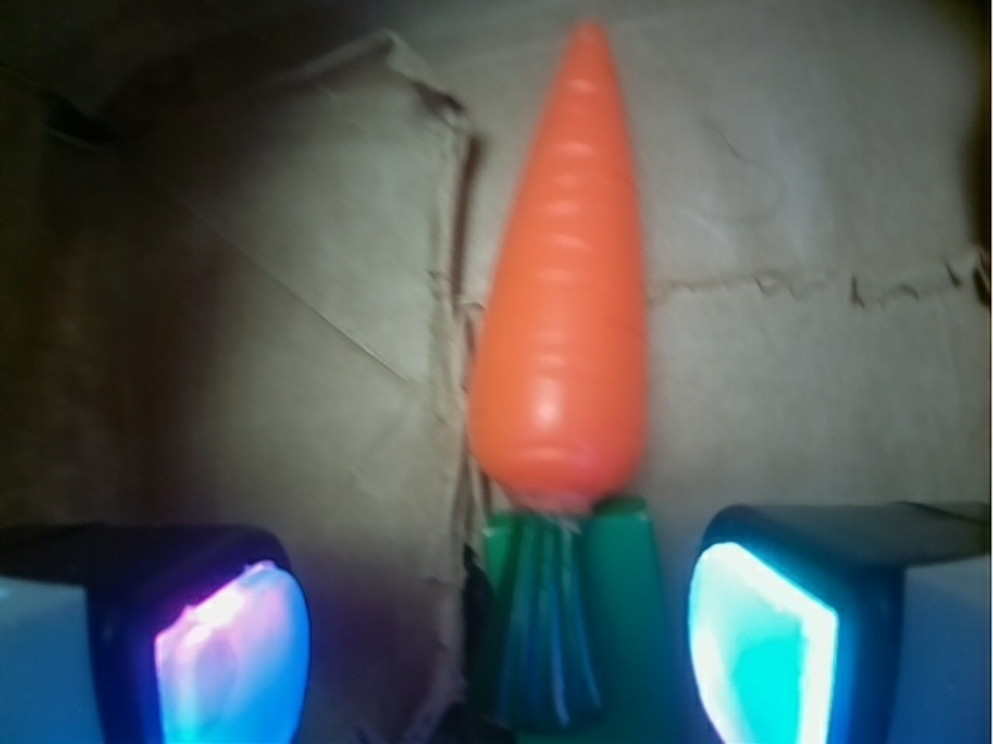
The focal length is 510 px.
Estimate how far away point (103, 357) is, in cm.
12.2
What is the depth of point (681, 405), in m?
0.100
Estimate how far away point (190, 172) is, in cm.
12.1
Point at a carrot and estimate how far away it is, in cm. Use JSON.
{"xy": [560, 372], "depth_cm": 8.2}
